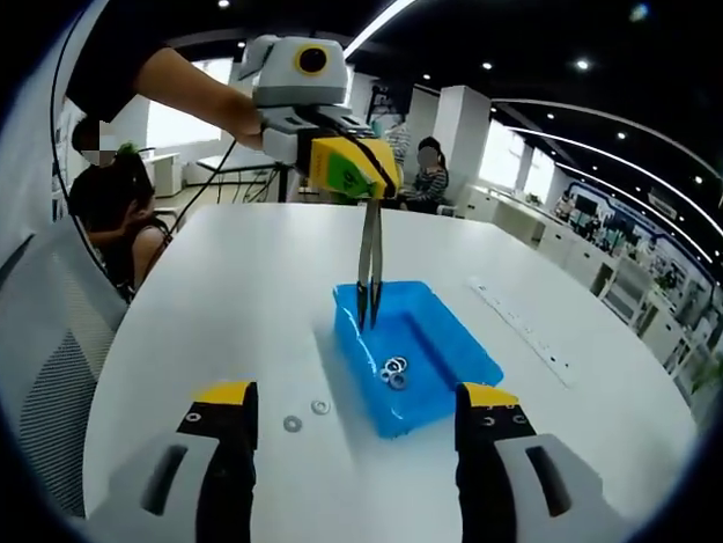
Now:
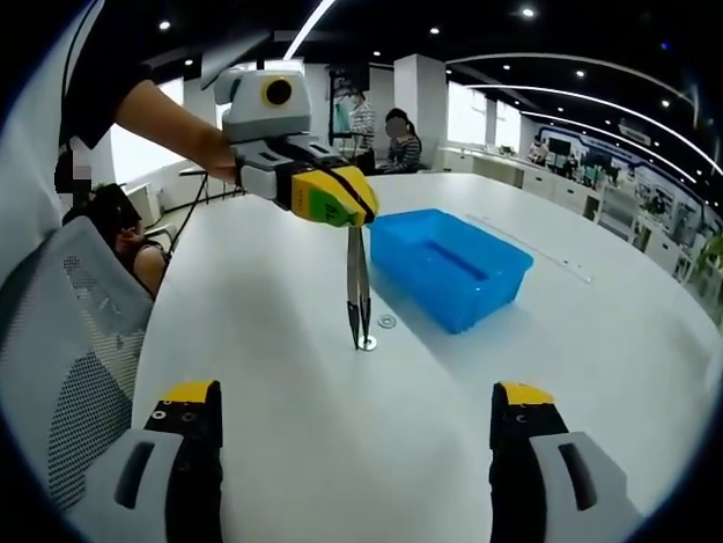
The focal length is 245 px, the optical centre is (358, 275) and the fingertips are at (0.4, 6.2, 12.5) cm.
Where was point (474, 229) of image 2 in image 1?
[454, 320]
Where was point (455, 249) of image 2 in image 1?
[430, 333]
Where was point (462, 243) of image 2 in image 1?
[438, 330]
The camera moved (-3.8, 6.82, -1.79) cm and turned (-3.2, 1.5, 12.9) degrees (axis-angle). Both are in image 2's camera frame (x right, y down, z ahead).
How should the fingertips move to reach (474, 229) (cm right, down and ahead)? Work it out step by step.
Same point in image 1: (454, 320)
Lens distortion: too large to triangulate
Depth by eye: about 27.5 cm
Right of the camera: about 14.4 cm
Down from the camera: about -5.7 cm
Offset = (right, down, depth) - fingertips = (14.4, -5.7, 27.5) - (0.4, 6.2, 12.5) = (14.0, -11.9, 15.0) cm
Would the fingertips close on that exact spot? no
